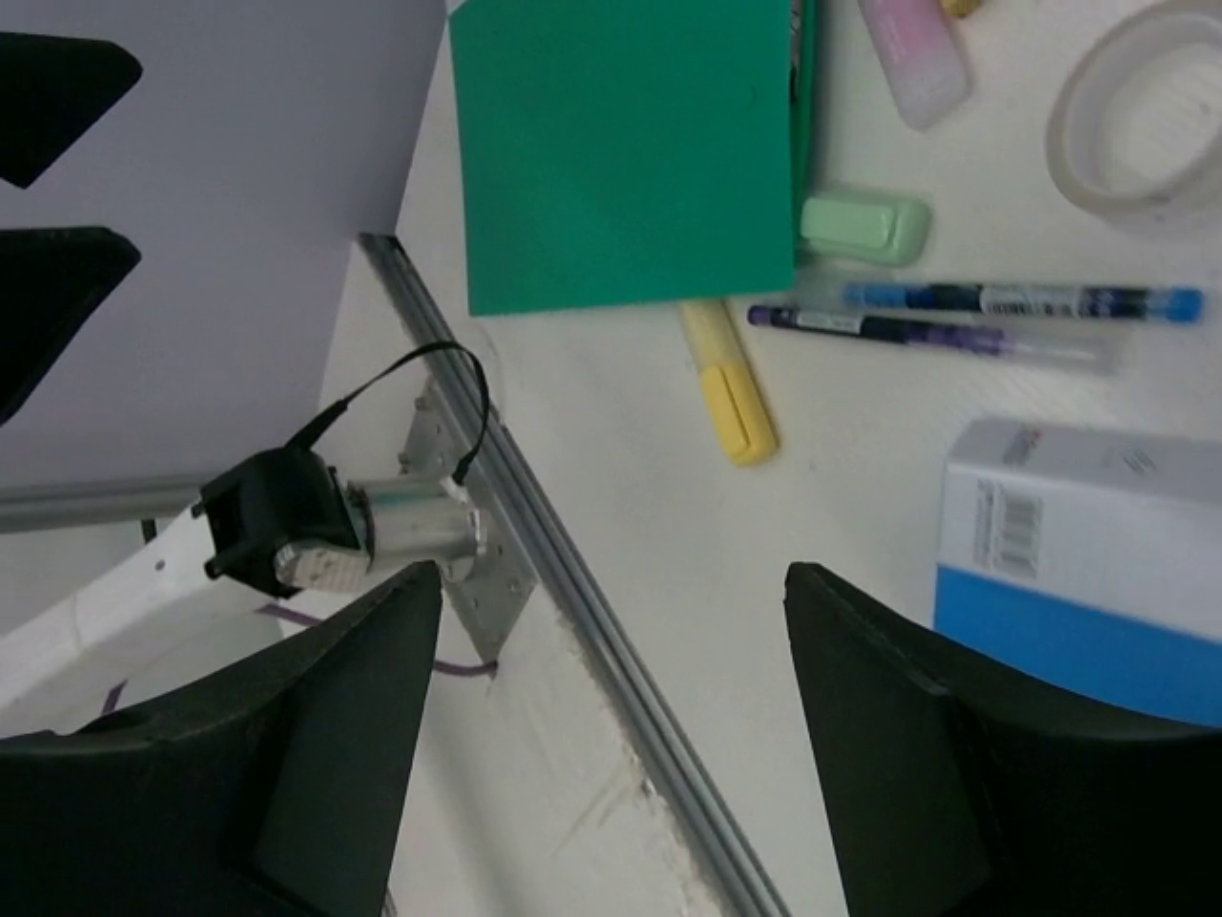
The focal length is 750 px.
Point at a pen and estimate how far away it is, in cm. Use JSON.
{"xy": [974, 339], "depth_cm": 24.6}
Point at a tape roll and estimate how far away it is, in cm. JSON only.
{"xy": [1072, 123], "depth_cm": 22.3}
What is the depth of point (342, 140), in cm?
60.1
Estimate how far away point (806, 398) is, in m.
0.309
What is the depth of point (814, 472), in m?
0.309
